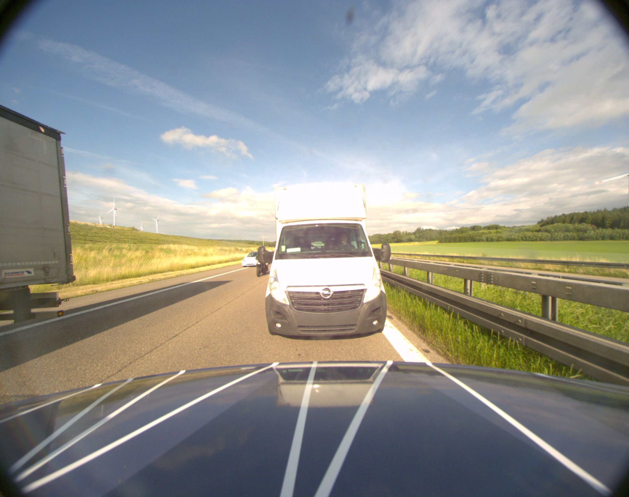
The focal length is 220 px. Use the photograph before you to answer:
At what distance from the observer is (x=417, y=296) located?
16.0 feet

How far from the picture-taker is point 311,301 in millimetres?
3189

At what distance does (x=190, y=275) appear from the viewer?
16.0 meters

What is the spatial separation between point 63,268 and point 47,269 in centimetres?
24

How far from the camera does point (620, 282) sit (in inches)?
414

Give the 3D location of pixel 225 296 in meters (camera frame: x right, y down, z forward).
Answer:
(-3.31, 1.67, 8.13)

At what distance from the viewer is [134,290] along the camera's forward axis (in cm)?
1052

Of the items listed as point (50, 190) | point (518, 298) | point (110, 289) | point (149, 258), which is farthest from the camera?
point (149, 258)

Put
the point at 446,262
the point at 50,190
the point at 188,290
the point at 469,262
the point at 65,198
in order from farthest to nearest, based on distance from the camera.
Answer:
the point at 446,262 > the point at 469,262 > the point at 188,290 > the point at 65,198 > the point at 50,190

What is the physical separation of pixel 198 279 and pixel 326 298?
42.1ft

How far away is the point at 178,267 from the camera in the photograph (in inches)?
791

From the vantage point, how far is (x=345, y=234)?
4.65 m

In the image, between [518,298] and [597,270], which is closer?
[518,298]

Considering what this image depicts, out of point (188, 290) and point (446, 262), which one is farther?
point (446, 262)

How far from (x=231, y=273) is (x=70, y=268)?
39.8 feet

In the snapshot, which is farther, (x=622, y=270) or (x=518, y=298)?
(x=622, y=270)

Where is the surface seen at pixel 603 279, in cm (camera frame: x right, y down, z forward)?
(1477, 148, 1132)

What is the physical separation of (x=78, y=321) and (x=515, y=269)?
80.0ft

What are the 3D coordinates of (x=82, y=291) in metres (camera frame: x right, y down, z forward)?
(-10.92, 1.90, 10.32)

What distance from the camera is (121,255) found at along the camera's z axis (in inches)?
999

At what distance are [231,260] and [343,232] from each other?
29647 mm

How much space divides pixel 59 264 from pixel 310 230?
15.9 ft

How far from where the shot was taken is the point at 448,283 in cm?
398
